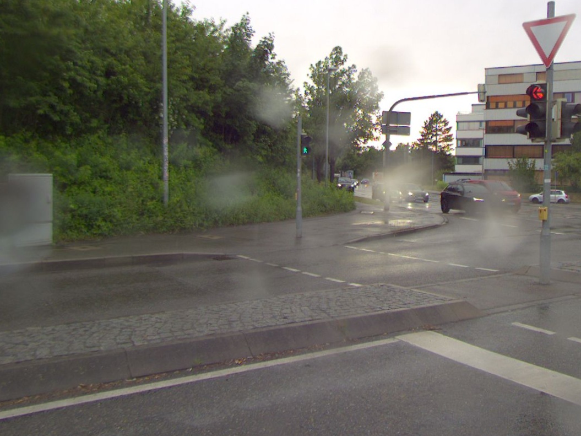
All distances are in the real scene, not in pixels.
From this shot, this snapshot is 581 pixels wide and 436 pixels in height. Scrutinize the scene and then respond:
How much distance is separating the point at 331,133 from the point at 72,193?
35810 mm

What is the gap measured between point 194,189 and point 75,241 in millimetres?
4908

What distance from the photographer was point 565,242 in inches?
404

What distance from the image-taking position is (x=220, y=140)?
22.7m

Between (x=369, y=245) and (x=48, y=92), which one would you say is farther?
(x=48, y=92)

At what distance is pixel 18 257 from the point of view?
9.69 metres

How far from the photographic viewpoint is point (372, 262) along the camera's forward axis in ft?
34.9

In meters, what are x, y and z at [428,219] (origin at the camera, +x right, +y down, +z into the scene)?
(5.18, 0.05, 19.89)

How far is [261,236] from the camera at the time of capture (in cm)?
1434

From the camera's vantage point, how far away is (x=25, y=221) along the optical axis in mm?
11905

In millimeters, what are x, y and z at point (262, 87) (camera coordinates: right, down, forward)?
(-1408, -6447, 27889)

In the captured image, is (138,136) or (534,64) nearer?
(534,64)

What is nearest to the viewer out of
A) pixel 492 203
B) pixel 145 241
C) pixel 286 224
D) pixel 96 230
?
pixel 145 241

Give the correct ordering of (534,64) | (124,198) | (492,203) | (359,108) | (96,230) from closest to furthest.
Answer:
(534,64) < (96,230) < (124,198) < (492,203) < (359,108)

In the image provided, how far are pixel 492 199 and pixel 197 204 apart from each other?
16.7 m

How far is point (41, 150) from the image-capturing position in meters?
15.1

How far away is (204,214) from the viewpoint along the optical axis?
16730 millimetres

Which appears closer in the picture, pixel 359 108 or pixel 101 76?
pixel 101 76

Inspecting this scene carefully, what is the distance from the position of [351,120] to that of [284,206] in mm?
32698

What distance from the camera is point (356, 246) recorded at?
42.0 ft

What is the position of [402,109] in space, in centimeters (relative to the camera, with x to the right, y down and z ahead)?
(612, -568, 2893)

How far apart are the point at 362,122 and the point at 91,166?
107ft

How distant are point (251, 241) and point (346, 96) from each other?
34993mm
